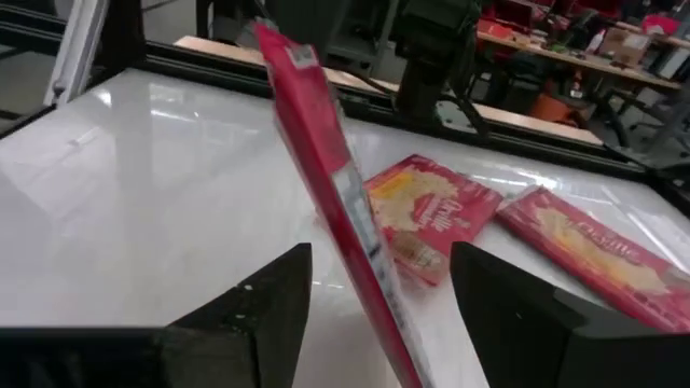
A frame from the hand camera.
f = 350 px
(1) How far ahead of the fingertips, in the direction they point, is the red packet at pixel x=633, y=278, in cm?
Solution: 14.5 centimetres
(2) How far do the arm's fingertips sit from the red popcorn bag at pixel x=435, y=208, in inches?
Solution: 7.8 inches
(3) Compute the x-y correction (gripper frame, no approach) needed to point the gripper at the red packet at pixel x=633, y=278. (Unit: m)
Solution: 0.224 metres right, 0.106 metres down
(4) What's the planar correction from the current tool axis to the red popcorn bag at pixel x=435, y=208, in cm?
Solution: 6.5 centimetres right, 5.8 centimetres down
